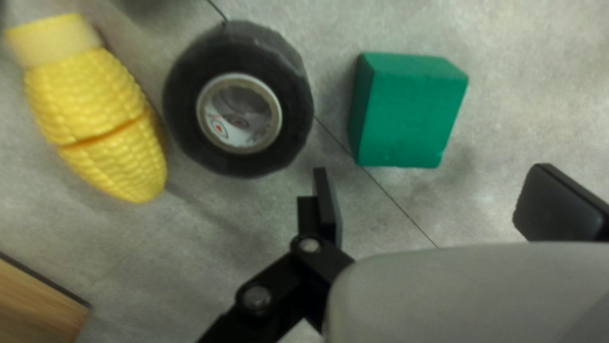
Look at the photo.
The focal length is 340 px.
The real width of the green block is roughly 4.1 centimetres.
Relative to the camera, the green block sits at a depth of 12.3 centimetres.
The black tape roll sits 11.0 centimetres from the camera.
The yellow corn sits 11.9 centimetres from the camera.
